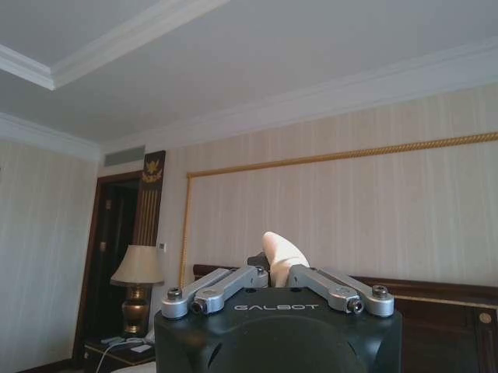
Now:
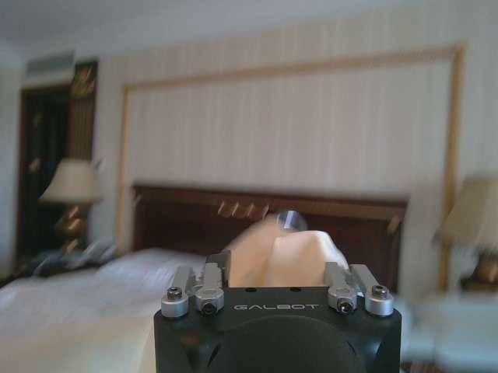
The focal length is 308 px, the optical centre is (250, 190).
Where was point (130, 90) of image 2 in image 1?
[193, 177]
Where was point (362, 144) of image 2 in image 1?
[432, 227]
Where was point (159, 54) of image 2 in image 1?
[220, 144]
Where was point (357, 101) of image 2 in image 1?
[421, 183]
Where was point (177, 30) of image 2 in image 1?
[236, 124]
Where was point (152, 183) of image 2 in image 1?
[212, 265]
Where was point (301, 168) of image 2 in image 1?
[367, 251]
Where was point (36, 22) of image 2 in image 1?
[118, 124]
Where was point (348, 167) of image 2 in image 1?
[419, 250]
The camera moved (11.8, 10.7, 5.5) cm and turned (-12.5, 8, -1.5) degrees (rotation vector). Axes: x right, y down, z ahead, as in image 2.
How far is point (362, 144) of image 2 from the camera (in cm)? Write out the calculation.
In image 1: (432, 227)
Lens distortion: small
Corrected for the turn = (432, 227) rotated by (12.5, -8, 1.5) degrees = (377, 163)
Shift in y = 163 - 144 = 19 px
Pixels from centre = 163 - 190 = -27 px
Depth = (focal length * move down - pixels from centre * move ahead) / shift = (308 * 10.7 - (-27) * 5.5) / 19 = (3295.6 - (-148.5)) / 19 = 3444.1 / 19 = 181.3 cm
